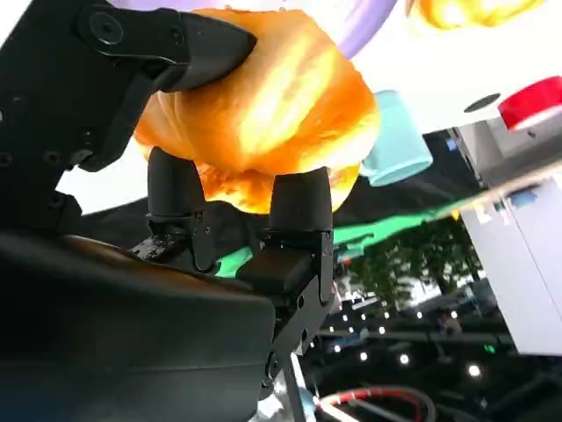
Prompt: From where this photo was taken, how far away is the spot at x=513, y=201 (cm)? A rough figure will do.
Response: 200 centimeters.

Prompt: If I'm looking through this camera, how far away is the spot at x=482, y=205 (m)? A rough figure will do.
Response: 2.19 meters.

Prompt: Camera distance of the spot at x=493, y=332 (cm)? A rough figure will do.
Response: 410 centimeters.

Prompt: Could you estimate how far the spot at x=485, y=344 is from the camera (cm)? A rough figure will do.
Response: 421 centimeters.

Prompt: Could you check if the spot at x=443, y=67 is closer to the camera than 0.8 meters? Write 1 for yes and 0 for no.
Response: 1

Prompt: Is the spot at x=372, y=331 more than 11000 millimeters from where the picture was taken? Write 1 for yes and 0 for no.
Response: 0

